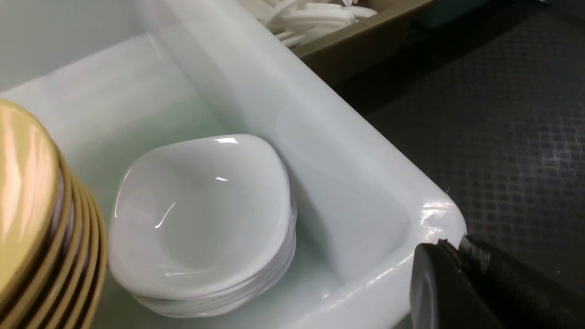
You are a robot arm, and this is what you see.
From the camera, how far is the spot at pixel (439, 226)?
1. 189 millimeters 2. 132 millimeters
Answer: 1
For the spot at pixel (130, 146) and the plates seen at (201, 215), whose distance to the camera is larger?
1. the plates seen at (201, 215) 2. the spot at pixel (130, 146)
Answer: 2
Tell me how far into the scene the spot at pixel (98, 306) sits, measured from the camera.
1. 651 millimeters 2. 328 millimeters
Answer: 2
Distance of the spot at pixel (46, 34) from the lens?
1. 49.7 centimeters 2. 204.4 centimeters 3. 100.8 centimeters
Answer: 1
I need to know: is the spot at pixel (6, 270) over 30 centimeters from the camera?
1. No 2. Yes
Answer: 1
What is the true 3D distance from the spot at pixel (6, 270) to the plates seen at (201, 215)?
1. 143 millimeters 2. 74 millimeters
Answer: 1
